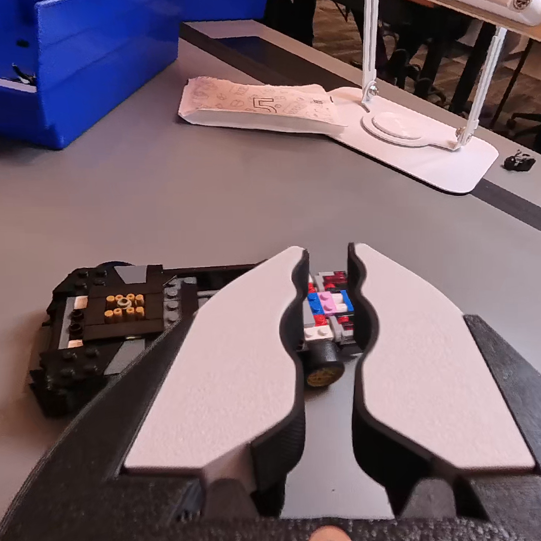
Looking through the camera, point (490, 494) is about 5 cm away.
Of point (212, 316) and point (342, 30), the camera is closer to point (212, 316).
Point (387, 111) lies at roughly 48 cm from the camera.
